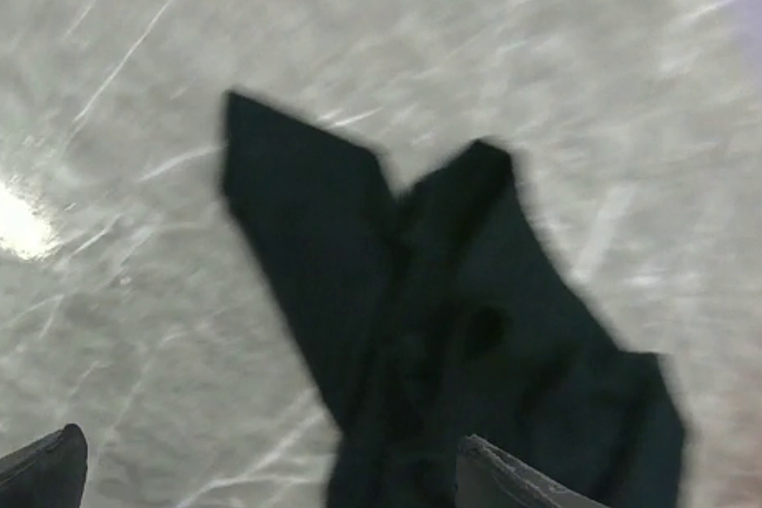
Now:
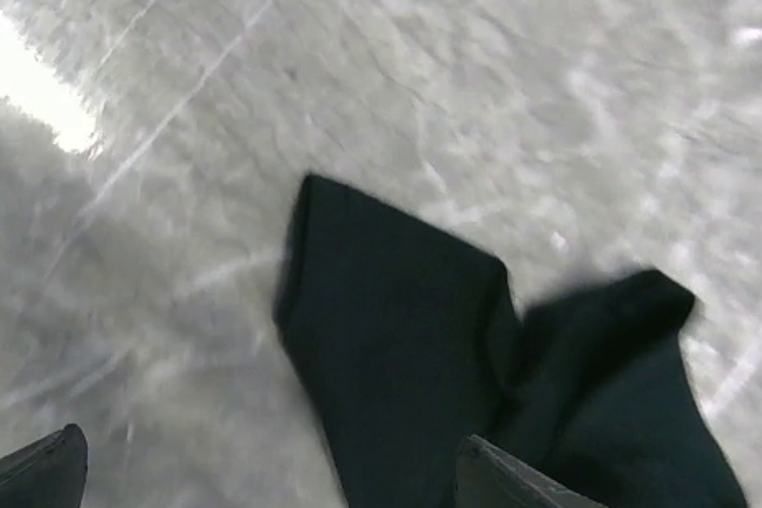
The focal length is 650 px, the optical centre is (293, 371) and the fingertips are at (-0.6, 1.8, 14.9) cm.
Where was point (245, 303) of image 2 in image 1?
[198, 181]
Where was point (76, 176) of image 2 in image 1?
[70, 95]
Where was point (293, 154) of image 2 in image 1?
[217, 78]
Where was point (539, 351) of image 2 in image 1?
[416, 218]
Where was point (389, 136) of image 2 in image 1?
[282, 65]
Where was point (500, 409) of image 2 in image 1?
[397, 264]
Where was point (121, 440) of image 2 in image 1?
[118, 286]
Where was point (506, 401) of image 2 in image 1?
[400, 249]
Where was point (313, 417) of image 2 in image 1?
[260, 271]
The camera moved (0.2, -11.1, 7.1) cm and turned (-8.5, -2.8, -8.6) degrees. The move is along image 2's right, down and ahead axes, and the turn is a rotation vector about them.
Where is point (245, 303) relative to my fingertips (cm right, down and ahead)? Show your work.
Same point in image 1: (198, 181)
Lens distortion: small
Corrected for the turn = (198, 181) rotated by (8.5, 2.8, 8.6) degrees = (264, 62)
Shift in y = 62 − 303 = -241 px
Pixels from centre = 62 − 371 = -309 px
Depth = (focal length × move down − pixels from centre × move ahead) ÷ shift = (650 × (-11.1) − (-309) × 7.1) ÷ (-241) = (-7215 − (-2193.9)) ÷ (-241) = -5021.1 ÷ (-241) = 20.8 cm
Right of the camera = (x − centre x) × depth ÷ focal length = (245 − 293) × 20.8 ÷ 650 = -1.5 cm
Down from the camera = (y − centre y) × depth ÷ focal length = (303 − 371) × 20.8 ÷ 650 = -2.2 cm
From the fingertips = (right, down, depth) − fingertips = (-1.5, -2.2, 20.8) − (-0.6, 1.8, 14.9) = (-0.9, -4.0, 5.9) cm
If I closed now, would that point be between the fingertips? no
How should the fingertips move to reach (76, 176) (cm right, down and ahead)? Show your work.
Same point in image 1: (70, 95)
Lens distortion: small
Corrected for the turn = (70, 95) rotated by (8.5, 2.8, 8.6) degrees = (142, -53)
Shift in y = -53 − 176 = -229 px
Pixels from centre = -53 − 371 = -424 px
Depth = (focal length × move down − pixels from centre × move ahead) ÷ shift = (650 × (-11.1) − (-424) × 7.1) ÷ (-229) = (-7215 − (-3010.4)) ÷ (-229) = -4204.6 ÷ (-229) = 18.4 cm
Right of the camera = (x − centre x) × depth ÷ focal length = (76 − 293) × 18.4 ÷ 650 = -6.1 cm
Down from the camera = (y − centre y) × depth ÷ focal length = (176 − 371) × 18.4 ÷ 650 = -5.5 cm
From the fingertips = (right, down, depth) − fingertips = (-6.1, -5.5, 18.4) − (-0.6, 1.8, 14.9) = (-5.5, -7.3, 3.5) cm
If I closed now, would that point be between the fingertips? no
